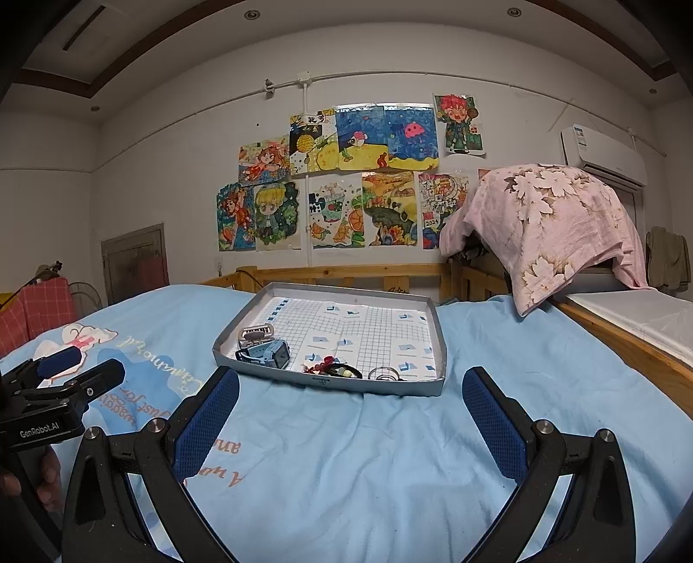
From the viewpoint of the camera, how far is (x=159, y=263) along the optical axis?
58.20 inches

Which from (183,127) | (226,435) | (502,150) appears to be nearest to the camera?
(226,435)

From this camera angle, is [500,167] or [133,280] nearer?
[500,167]

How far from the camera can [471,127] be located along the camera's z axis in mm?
1079

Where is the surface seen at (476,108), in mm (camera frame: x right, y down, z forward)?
(681, -978, 1046)

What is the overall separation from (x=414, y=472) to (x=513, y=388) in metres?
0.153

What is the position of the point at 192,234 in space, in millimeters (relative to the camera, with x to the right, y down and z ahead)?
(-945, -353, 1395)

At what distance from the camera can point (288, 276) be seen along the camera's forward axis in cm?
132.5

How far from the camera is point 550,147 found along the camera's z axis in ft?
3.350

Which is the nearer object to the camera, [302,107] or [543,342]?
[543,342]

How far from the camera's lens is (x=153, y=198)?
138.5 cm

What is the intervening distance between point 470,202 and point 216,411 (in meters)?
0.785

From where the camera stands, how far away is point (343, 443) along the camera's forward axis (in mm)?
243

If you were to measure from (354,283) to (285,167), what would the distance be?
2.312ft

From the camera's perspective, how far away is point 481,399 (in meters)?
0.084

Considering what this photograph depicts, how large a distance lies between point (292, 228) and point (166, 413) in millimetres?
1159

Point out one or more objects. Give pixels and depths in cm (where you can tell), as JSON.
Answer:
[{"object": "blue bed sheet", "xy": [390, 455], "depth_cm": 21.9}, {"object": "comb-like clip", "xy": [258, 332], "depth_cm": 40.1}, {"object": "tray", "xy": [427, 342], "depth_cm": 44.5}, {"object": "blue watch", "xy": [267, 353], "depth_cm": 35.8}, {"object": "ring", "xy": [383, 373]}, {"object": "red trinket", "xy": [323, 364], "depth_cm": 38.6}]

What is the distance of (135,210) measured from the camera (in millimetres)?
1425
